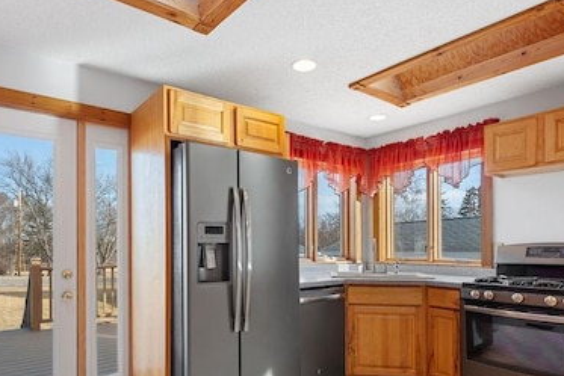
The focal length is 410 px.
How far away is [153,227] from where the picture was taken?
2.57 metres

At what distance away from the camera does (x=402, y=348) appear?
3245 mm

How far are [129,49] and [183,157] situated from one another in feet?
2.62

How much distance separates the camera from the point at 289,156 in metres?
3.85

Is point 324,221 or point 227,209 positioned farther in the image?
point 324,221

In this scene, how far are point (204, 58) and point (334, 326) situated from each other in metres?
2.27

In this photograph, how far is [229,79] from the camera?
3.10 m

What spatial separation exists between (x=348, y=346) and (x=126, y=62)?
275 cm

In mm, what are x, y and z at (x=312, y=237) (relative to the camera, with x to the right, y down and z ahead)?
(301, 526, 4124)

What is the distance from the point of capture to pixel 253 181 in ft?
8.71

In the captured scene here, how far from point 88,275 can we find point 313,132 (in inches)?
99.7

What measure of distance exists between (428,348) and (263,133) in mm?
2157

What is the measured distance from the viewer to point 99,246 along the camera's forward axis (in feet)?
9.10

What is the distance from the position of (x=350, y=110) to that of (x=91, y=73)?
2142mm

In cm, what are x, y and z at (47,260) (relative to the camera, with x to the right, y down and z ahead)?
(-154, 48, 257)

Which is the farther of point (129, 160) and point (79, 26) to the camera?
point (129, 160)

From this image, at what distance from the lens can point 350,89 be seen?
3302mm

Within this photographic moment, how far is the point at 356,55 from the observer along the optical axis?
2.74 meters

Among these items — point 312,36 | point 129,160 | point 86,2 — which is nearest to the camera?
point 86,2

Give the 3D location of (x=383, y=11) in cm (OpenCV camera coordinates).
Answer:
(52, -90, 225)

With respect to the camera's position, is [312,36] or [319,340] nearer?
[312,36]

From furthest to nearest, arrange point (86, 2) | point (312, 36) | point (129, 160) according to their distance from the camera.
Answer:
point (129, 160) > point (312, 36) > point (86, 2)

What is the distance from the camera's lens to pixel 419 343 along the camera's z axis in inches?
127
